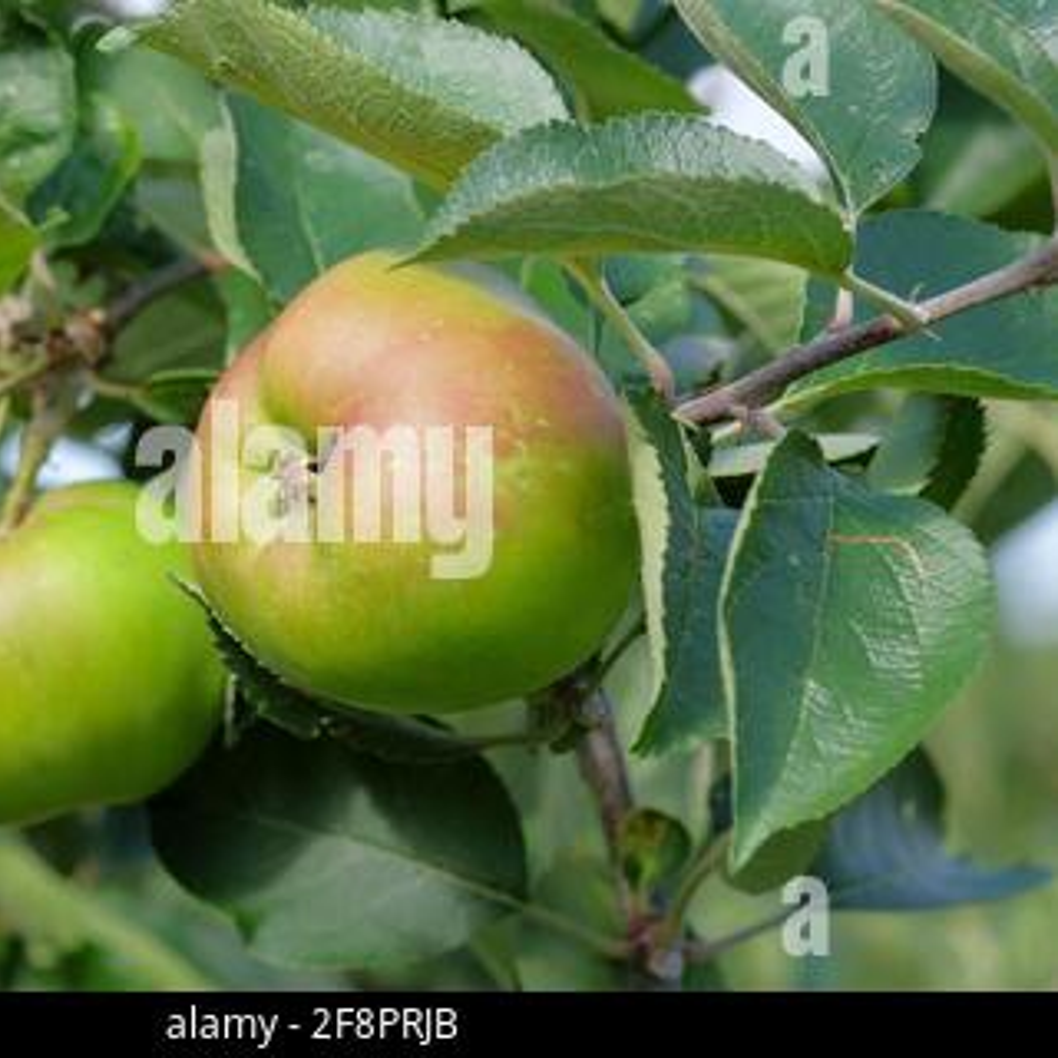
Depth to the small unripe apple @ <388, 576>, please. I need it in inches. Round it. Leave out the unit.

22

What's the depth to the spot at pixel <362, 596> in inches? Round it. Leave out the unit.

22

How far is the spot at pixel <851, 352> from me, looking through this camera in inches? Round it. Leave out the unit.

23

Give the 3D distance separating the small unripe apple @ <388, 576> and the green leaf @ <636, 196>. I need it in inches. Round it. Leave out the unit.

3

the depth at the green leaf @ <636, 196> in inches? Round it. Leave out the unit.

21

